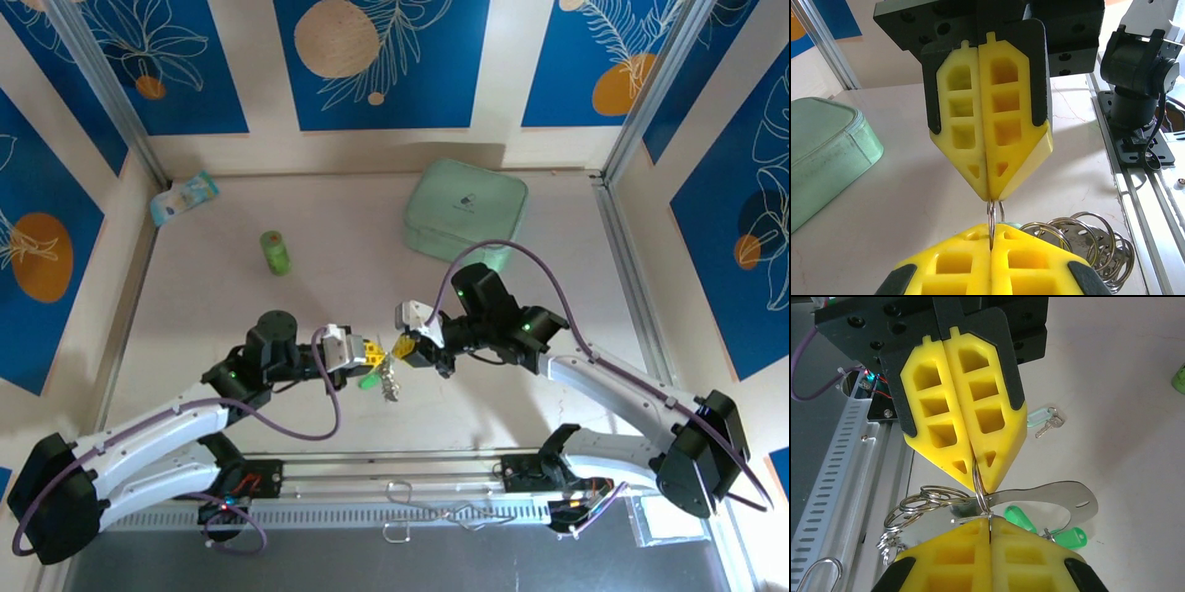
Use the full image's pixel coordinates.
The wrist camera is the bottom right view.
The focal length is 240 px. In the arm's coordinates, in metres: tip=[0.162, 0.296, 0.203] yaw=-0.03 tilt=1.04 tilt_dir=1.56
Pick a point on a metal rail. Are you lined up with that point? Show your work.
Metal rail: pixel (846, 450)
Where the gripper would land if lowered vertically: (995, 574)
Gap right in the picture ≈ -0.216 m
Gap up in the picture ≈ 0.157 m
Picture right, in the arm's axes = (cos(yaw), sin(yaw)) = (cos(-0.03), sin(-0.03)) = (1.000, -0.030)
Picture up, in the arm's axes = (-sin(yaw), cos(yaw)) = (0.030, 1.000)
Move = gap right × picture right + gap up × picture up = -0.216 × (1.000, -0.030) + 0.157 × (0.030, 1.000) = (-0.211, 0.163) m
Goal = tip + move = (0.162, 0.296) + (-0.211, 0.163) = (-0.049, 0.459) m
Distance to move = √((-0.211)² + 0.163²) = 0.267 m
Lined up (within 0.02 m)? 0.267 ≥ 0.02, so no
